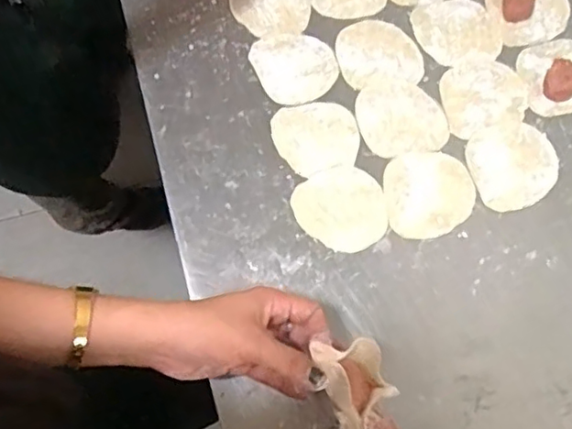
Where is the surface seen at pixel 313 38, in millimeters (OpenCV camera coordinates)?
(27, -168, 583)

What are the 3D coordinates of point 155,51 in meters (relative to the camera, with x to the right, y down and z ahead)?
(-0.121, -0.151, 0.570)

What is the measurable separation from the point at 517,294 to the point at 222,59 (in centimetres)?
33.6

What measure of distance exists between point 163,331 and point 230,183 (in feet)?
0.588

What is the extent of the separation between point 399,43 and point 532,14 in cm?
13.4

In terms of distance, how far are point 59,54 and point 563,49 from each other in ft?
1.711

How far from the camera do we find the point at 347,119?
55.7 centimetres

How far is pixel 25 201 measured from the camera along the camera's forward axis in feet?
4.301

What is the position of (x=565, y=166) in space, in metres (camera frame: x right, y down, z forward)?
(0.246, -0.042, 0.542)

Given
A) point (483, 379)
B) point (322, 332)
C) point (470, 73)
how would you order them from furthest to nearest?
point (470, 73), point (483, 379), point (322, 332)

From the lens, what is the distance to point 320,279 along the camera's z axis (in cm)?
50.6

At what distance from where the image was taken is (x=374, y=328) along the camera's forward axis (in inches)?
19.39

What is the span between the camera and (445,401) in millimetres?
474

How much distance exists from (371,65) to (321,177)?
0.408 feet

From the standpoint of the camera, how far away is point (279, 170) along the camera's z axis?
0.539 metres

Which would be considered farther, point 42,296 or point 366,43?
point 366,43

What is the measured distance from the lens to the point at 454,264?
51.1 cm

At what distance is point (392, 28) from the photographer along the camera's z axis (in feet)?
1.930

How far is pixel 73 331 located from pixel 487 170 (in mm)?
363

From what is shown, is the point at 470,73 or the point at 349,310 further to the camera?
the point at 470,73

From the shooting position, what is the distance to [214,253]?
1.677 ft

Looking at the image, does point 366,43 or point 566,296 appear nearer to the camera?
point 566,296

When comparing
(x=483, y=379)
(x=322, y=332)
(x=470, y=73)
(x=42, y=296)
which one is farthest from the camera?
(x=470, y=73)
